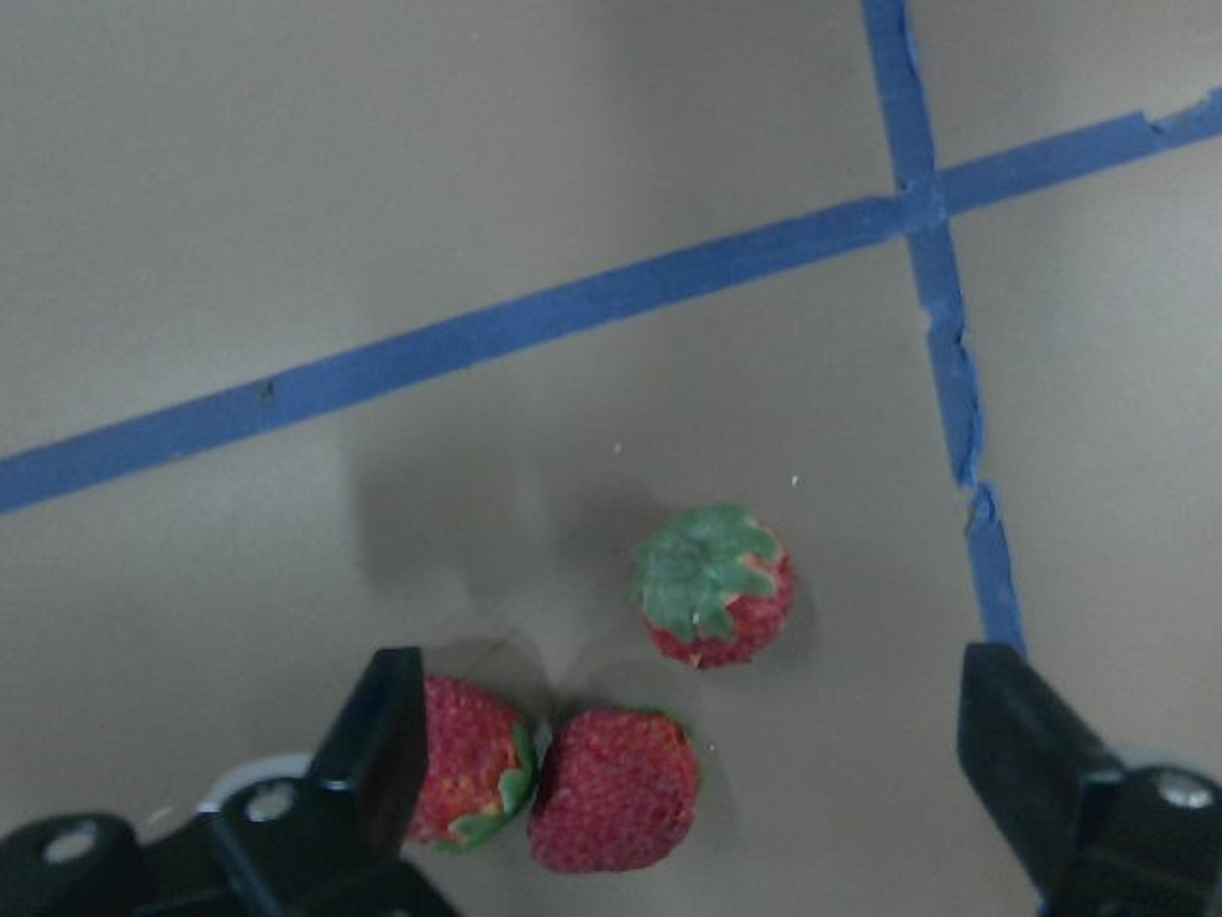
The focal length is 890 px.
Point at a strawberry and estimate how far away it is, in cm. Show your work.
Location: (621, 772)
Opposite edges: (612, 709), (612, 870)
Span in pixels = 870 - 709 = 161 px
Actual span ~ 3.1 cm
Depth = focal length * actual span / span in pixels = 890 * 3.1 / 161 = 17.1 cm
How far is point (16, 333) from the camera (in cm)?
16.3
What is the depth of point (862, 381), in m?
0.192
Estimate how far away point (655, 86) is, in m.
0.173
